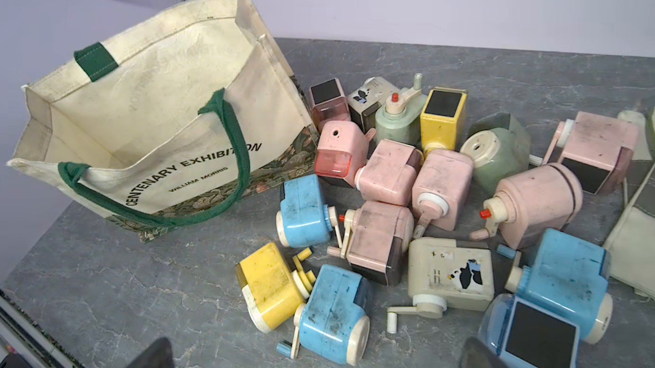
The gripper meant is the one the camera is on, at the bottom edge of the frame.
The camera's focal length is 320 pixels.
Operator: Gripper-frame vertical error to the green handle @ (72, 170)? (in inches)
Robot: down: 1.8 in
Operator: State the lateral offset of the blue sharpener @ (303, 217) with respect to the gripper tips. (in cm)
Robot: left: 1.4 cm
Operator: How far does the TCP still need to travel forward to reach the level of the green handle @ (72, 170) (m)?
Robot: 0.221 m
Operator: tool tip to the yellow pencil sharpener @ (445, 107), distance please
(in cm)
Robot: 39.4 cm
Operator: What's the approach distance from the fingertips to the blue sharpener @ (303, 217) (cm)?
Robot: 28.8 cm
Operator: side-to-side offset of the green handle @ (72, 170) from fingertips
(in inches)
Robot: left: 9.4 in
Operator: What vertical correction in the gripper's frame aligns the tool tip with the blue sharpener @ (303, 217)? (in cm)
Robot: down: 14.0 cm
